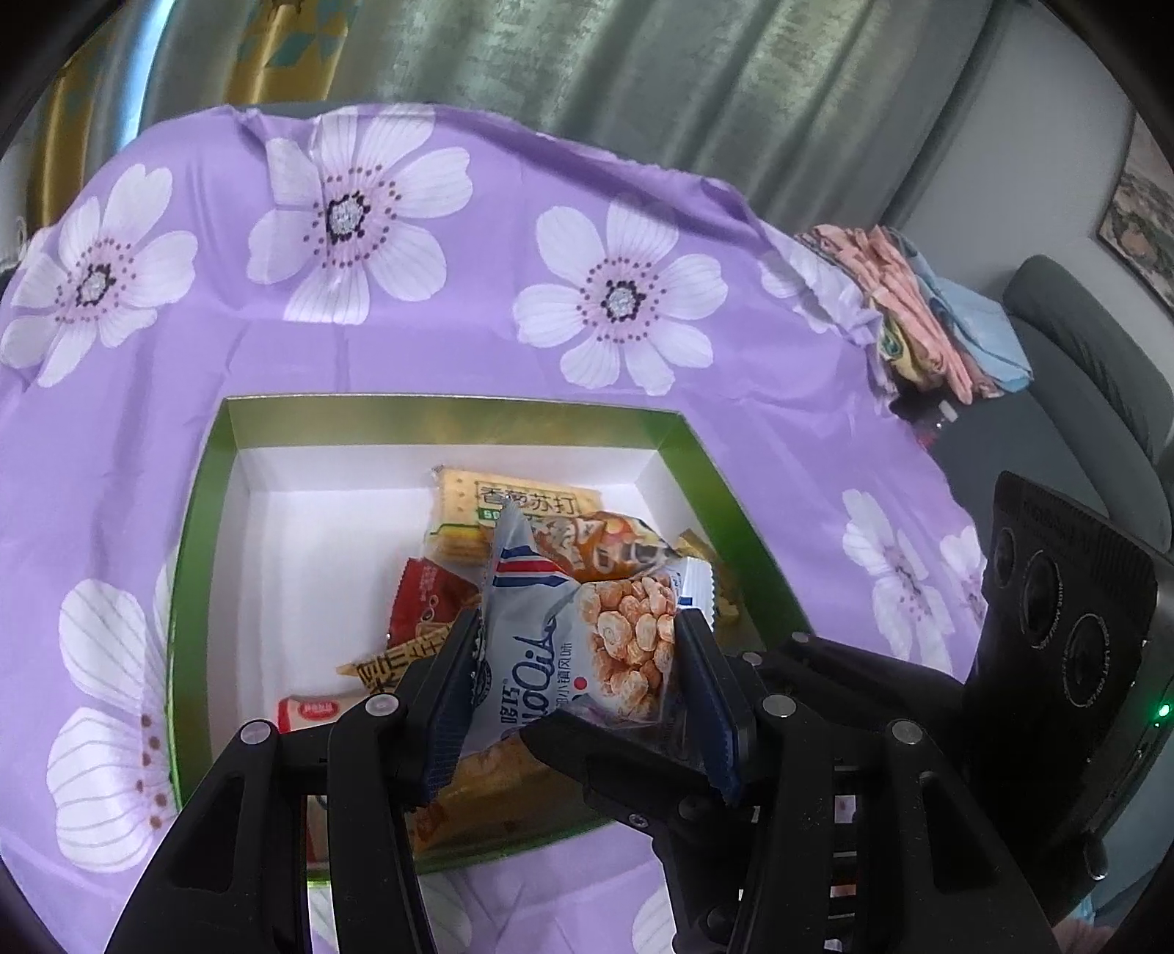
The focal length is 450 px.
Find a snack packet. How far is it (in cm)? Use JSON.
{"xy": [560, 641], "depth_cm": 9.6}
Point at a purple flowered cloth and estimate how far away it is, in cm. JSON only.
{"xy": [422, 249], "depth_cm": 35.9}
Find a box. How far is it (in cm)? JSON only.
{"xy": [312, 492], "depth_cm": 22.5}
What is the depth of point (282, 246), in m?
0.29
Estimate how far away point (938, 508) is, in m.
0.56
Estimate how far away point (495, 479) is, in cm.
25.9
